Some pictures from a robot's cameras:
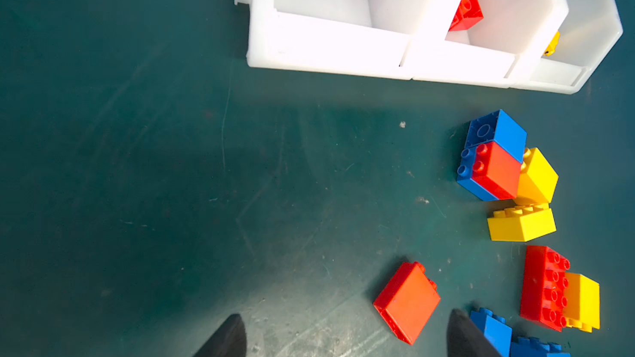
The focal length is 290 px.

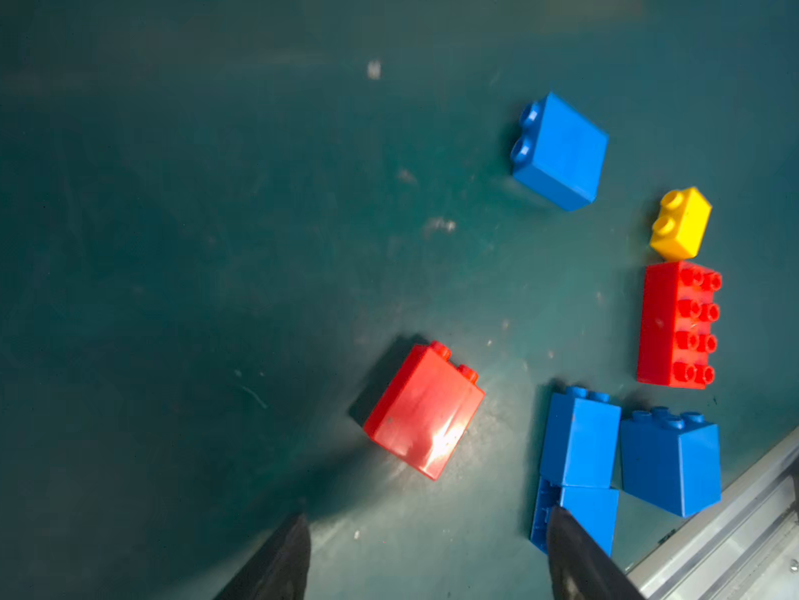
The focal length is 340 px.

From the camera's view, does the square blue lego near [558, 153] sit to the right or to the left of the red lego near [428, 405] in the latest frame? Right
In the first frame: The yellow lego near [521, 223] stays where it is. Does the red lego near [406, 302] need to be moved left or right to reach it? Right
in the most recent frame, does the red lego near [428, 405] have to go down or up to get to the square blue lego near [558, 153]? Up
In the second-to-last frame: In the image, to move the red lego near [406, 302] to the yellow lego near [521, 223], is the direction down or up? Up
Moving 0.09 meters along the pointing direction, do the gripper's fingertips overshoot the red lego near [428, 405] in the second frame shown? Yes
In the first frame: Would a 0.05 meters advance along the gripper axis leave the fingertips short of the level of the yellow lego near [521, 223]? Yes
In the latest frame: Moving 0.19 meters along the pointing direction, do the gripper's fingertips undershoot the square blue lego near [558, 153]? No
